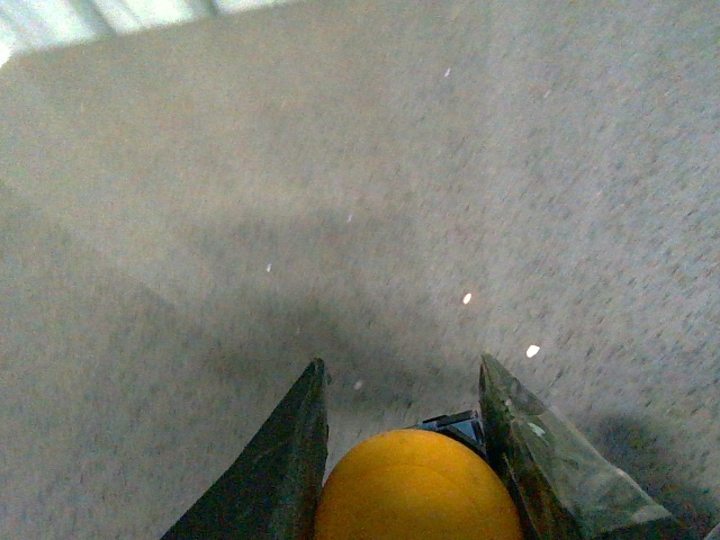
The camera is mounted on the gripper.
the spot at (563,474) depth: 6 centimeters
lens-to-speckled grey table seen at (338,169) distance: 34 centimeters
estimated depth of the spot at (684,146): 27 centimeters
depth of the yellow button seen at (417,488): 7 centimeters
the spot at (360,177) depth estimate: 33 centimeters
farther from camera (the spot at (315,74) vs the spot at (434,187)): The spot at (315,74)
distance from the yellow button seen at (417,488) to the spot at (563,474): 2 centimeters
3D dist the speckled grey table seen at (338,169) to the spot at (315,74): 13 centimeters
